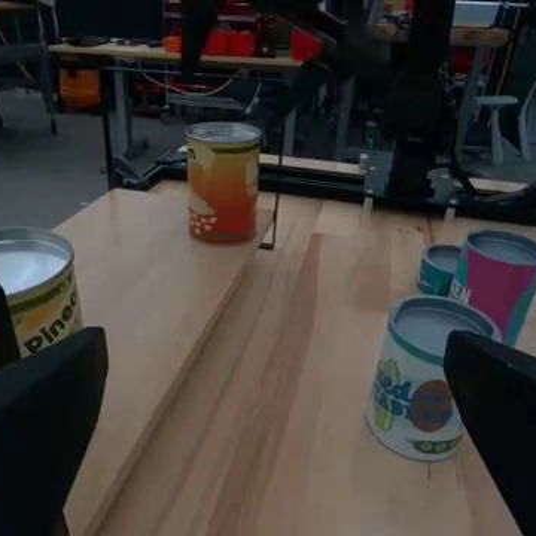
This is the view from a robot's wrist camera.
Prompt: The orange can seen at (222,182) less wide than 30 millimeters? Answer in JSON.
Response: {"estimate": false}

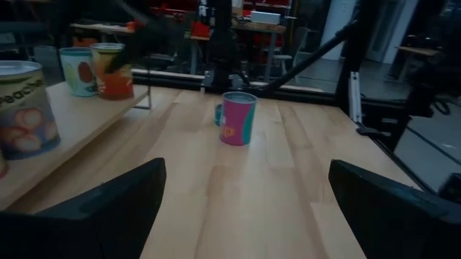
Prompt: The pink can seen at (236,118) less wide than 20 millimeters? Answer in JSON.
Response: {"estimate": false}

